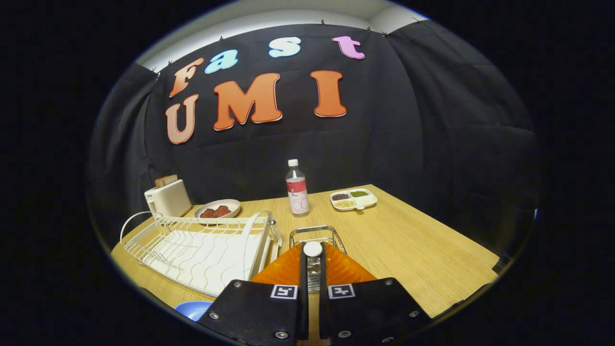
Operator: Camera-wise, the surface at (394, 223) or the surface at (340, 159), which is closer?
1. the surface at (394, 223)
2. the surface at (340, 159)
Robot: 1. the surface at (394, 223)
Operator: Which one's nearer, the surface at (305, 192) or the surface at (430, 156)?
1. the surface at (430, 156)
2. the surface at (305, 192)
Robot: 2. the surface at (305, 192)
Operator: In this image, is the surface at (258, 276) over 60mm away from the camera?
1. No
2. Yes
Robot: 2. Yes
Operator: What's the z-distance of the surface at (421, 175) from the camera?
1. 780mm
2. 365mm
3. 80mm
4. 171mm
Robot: 1. 780mm
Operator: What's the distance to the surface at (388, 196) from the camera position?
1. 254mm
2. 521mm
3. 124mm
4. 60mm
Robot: 2. 521mm
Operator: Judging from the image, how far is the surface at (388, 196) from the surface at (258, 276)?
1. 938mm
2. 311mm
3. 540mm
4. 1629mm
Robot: 3. 540mm
